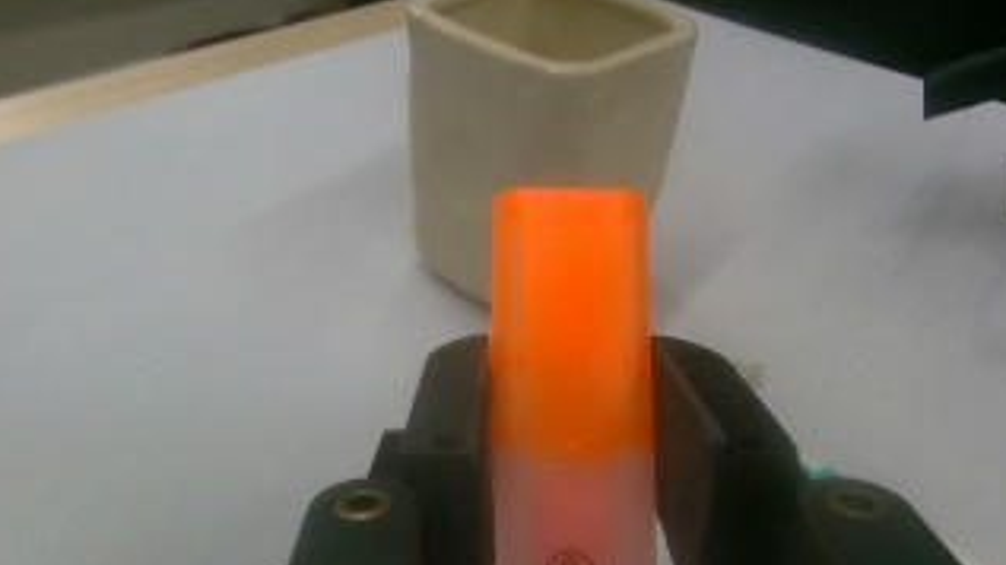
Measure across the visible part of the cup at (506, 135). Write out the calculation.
Actual size ≈ 9.5 cm
Edge pixels: (410, 138), (674, 131)
Apparent size = √((674 - 410)² + (138 - 131)²) = 264 px
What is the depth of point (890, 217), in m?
0.36
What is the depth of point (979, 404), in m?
0.27
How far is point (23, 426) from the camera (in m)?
0.23
